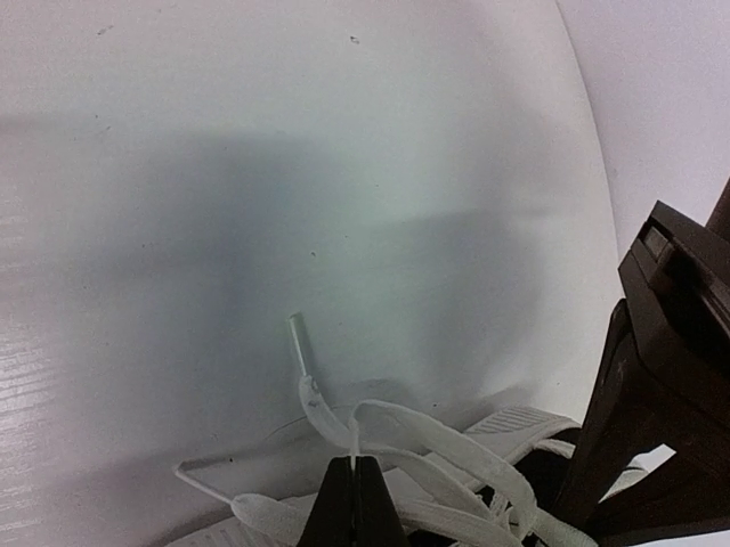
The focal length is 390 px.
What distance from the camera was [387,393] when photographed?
14.3 cm

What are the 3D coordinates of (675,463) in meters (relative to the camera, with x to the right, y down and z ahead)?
(0.092, 0.054, 0.078)

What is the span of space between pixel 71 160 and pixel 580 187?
0.358 meters

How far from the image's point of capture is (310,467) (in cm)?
12.0

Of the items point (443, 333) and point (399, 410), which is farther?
point (443, 333)

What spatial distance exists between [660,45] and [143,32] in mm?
498

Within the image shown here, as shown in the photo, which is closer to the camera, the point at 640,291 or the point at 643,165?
the point at 640,291

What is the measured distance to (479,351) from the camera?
184 mm

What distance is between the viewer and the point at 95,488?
0.253 feet

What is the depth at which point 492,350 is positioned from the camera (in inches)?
7.54

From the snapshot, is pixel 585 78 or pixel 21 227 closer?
pixel 21 227

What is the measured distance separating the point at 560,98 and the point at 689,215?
205 millimetres

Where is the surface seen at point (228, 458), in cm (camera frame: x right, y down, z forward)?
(-3.8, 5.4, 10.3)

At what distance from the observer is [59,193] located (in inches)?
3.08

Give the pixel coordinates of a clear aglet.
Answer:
(295,333)

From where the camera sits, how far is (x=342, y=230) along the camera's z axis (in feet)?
0.443

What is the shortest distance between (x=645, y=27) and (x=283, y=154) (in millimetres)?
473

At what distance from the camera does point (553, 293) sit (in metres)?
0.247
